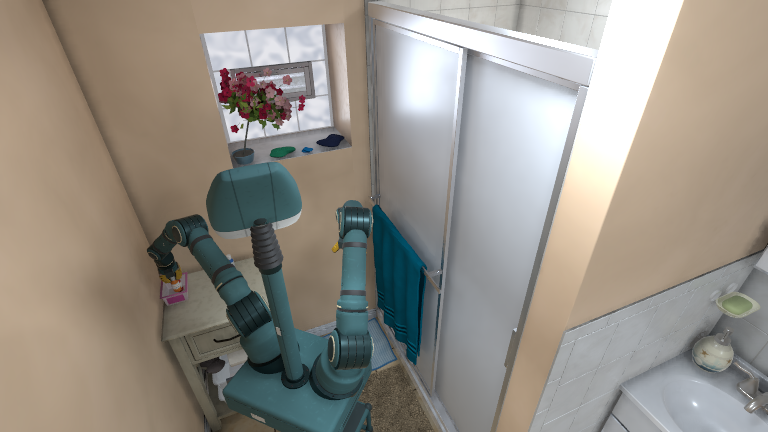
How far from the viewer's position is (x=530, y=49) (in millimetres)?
856

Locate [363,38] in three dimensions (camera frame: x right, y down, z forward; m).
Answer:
(-0.089, -0.767, 1.694)

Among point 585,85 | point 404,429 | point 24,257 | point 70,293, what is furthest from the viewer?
point 404,429

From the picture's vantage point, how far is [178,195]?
1728 millimetres

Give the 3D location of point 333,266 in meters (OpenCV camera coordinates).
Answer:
(-0.295, 0.295, 2.290)

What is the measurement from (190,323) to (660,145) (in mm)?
1728

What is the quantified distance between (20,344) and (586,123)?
3.803ft

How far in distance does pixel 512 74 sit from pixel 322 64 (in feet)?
4.077

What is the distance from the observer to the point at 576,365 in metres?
1.082

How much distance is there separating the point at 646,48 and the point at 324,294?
205.5 cm

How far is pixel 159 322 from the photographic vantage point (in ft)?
5.423

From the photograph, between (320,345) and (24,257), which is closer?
(24,257)

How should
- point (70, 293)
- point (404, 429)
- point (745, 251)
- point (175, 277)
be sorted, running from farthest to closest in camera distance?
point (404, 429), point (175, 277), point (745, 251), point (70, 293)

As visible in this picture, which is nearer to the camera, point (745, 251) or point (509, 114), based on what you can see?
point (509, 114)

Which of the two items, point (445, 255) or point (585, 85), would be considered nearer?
point (585, 85)

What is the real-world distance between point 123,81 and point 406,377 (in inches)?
77.49

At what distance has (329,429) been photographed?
1.102 metres

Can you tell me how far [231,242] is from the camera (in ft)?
6.395

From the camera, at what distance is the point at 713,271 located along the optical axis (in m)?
1.127

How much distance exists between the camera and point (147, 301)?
1562mm

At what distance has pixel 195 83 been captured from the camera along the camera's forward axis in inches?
60.31

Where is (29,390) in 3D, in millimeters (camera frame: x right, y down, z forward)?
(-662, 326, 733)

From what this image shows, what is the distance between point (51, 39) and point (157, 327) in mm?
1088
